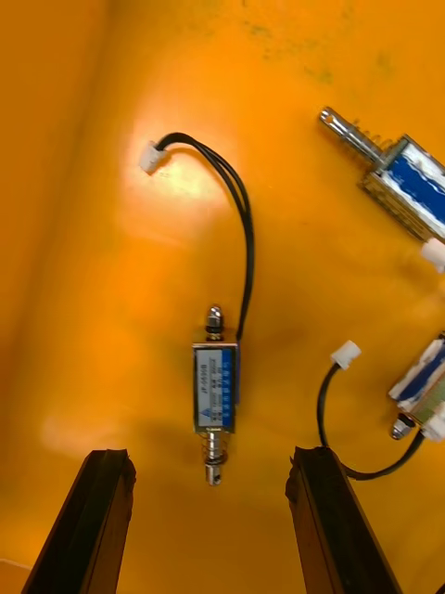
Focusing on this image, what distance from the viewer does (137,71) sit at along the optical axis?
11.2 centimetres

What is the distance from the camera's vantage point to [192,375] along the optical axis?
126 mm

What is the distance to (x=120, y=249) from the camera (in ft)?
0.39

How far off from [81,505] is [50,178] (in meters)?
0.09

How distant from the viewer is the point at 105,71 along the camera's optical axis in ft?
0.37

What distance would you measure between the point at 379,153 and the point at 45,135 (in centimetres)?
9.6

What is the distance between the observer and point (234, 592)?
13.8 centimetres

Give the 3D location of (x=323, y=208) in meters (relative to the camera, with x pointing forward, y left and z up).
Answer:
(0.118, -0.035, 0.026)

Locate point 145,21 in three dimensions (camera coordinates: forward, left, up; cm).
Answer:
(11.0, 2.1, 8.2)

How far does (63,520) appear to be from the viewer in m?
0.08

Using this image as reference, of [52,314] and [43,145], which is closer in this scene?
[43,145]

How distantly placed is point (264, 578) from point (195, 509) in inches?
1.57

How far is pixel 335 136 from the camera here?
0.375ft

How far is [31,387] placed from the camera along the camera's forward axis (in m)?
0.13

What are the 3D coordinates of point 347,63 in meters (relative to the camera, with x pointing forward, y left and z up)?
(0.112, -0.041, 0.070)

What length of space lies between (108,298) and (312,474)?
0.264 ft

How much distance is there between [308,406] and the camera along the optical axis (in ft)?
0.42

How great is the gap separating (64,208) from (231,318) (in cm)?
6.6

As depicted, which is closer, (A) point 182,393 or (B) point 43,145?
(B) point 43,145

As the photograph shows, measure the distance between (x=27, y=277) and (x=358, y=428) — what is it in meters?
0.12
